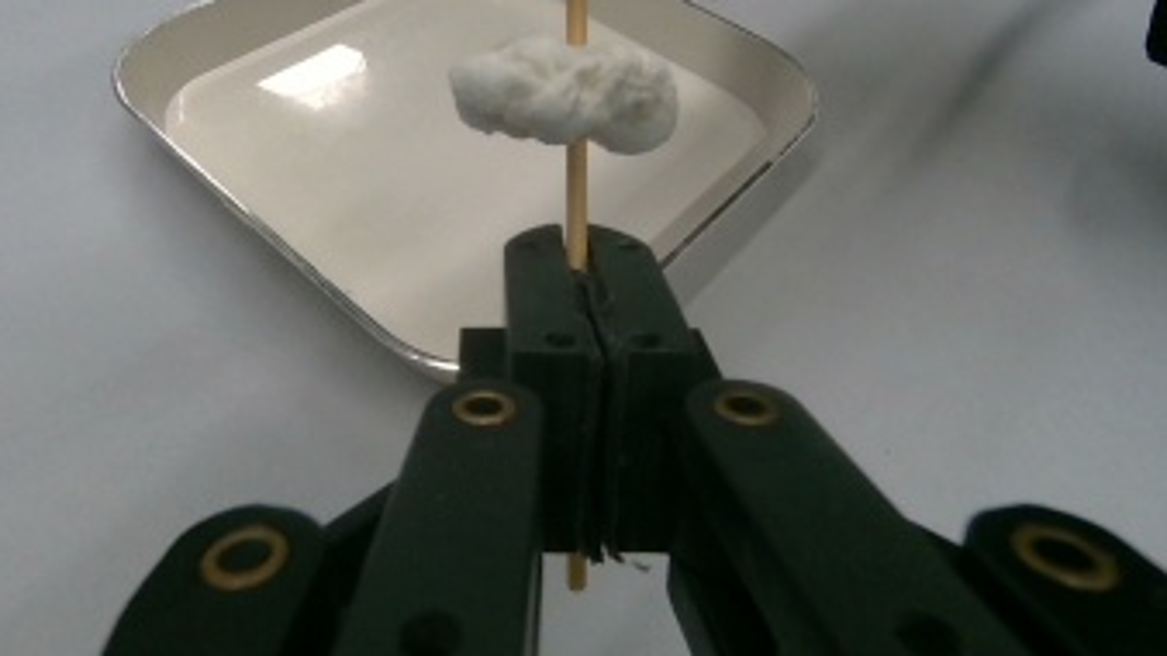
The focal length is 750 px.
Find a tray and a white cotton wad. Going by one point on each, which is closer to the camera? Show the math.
Tray: pixel (281, 81), depth ≈ 21.9 cm
White cotton wad: pixel (547, 91), depth ≈ 9.3 cm
Depths: 9.3 < 21.9
Closer to the camera: white cotton wad
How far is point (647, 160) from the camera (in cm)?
20.8
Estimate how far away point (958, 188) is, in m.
0.214
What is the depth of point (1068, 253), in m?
0.199
